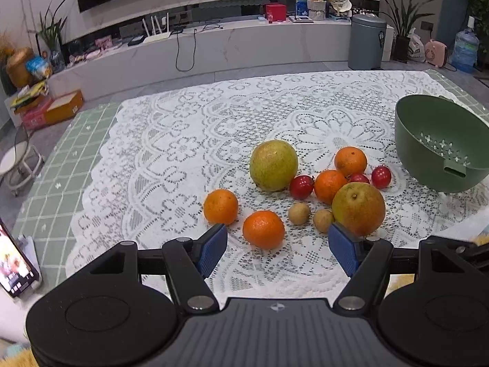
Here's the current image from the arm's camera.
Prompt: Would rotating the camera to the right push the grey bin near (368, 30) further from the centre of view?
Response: no

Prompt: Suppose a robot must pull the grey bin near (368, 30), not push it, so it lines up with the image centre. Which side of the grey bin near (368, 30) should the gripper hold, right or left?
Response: left

